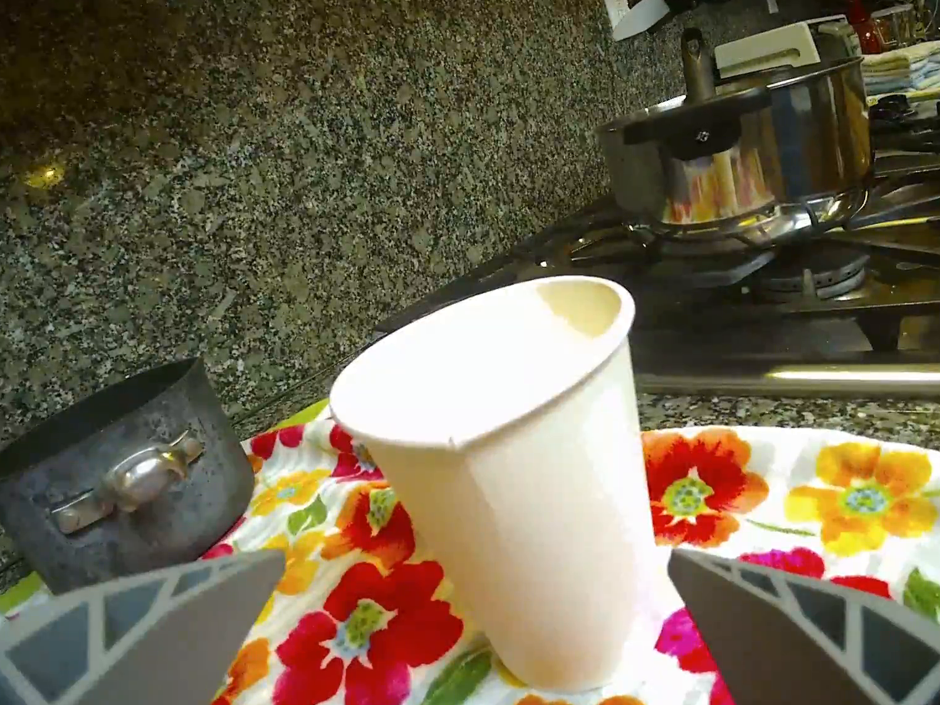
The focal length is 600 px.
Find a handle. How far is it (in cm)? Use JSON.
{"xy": [158, 468], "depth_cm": 30.7}
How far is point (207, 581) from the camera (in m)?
0.09
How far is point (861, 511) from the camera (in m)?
0.20
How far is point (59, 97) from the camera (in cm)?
43.9
